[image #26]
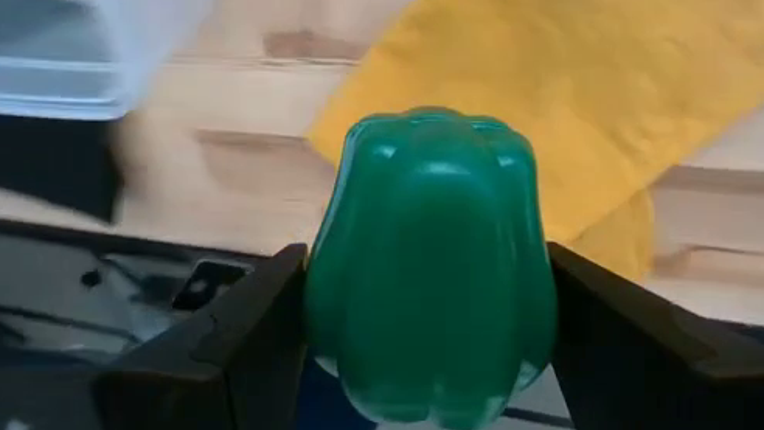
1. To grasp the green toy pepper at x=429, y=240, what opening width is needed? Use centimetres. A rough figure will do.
Looks like 4 cm.
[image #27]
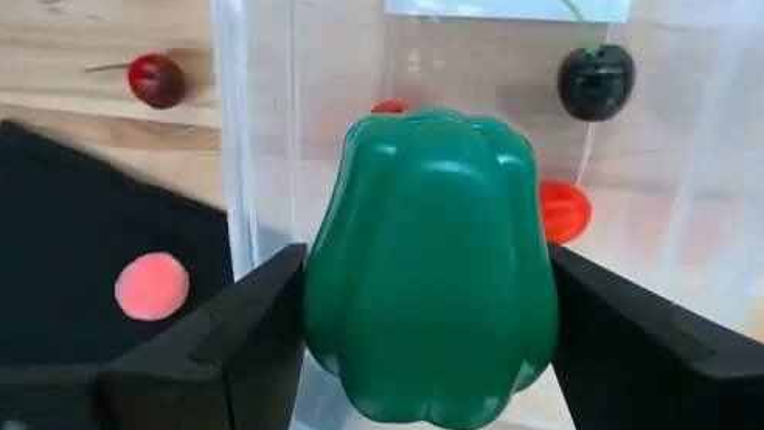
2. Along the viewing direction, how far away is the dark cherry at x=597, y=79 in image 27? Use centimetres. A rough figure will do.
Its depth is about 16 cm.
